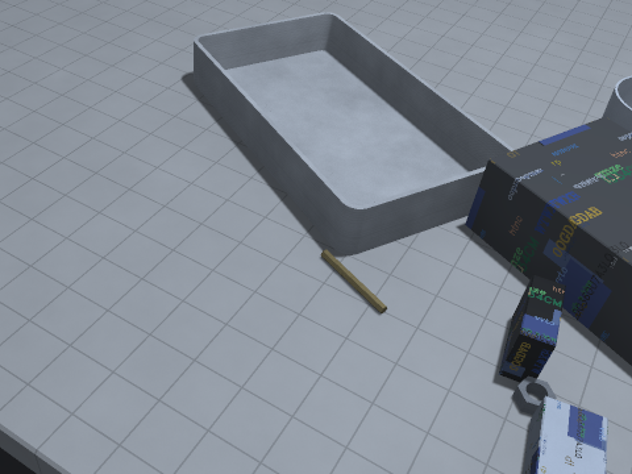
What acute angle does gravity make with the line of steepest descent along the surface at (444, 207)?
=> 0 degrees
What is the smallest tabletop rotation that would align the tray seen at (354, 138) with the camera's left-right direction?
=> 59 degrees
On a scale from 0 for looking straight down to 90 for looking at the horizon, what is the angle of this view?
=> 48 degrees
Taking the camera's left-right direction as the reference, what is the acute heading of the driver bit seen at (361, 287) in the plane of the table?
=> 52 degrees
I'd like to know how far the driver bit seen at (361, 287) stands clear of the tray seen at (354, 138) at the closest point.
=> 0.3 inches
